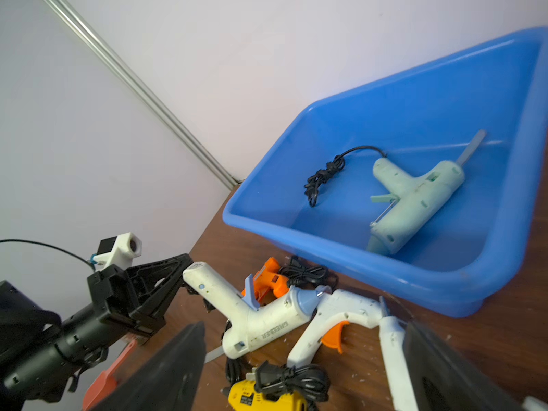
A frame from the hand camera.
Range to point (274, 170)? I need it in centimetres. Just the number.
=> 48.1
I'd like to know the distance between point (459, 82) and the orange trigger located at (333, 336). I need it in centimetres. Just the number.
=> 34.5
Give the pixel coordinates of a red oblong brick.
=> Not in this picture
